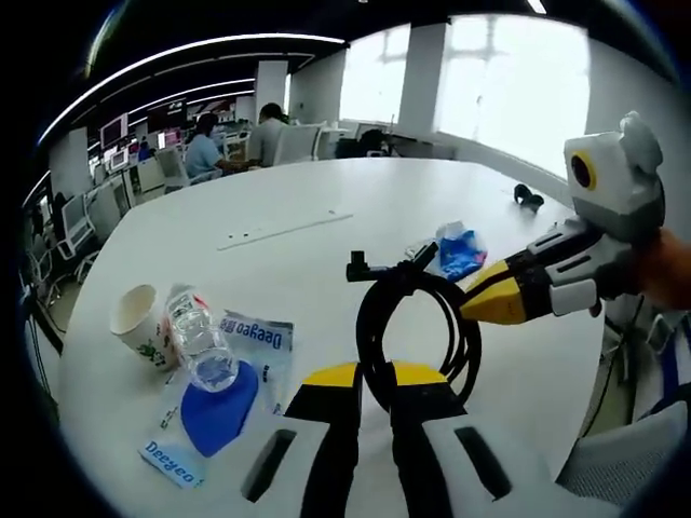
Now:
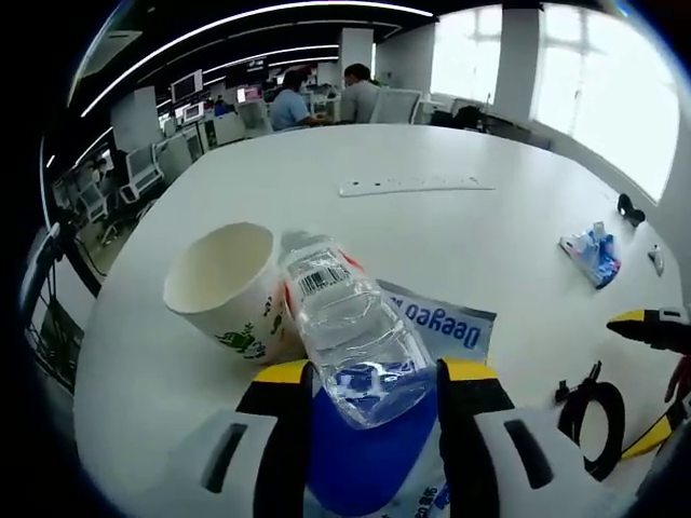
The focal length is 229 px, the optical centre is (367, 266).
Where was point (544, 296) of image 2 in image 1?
hidden
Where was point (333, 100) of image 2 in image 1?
[244, 140]
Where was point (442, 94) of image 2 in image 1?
[349, 120]
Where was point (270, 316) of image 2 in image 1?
[161, 336]
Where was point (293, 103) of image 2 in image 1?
[205, 148]
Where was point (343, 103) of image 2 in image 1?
[251, 143]
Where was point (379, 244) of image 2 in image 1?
[236, 285]
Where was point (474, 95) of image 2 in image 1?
[379, 117]
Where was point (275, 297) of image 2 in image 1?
[162, 324]
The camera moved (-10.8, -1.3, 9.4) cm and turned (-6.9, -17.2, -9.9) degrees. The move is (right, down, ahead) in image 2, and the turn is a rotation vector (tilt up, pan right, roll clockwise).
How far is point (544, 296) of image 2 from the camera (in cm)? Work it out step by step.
Same point in image 1: hidden, so can't triangulate
Depth ≈ 19.2 cm
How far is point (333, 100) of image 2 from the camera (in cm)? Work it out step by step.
Same point in image 1: (244, 140)
Lens distortion: too large to triangulate
Depth ≈ 217.9 cm
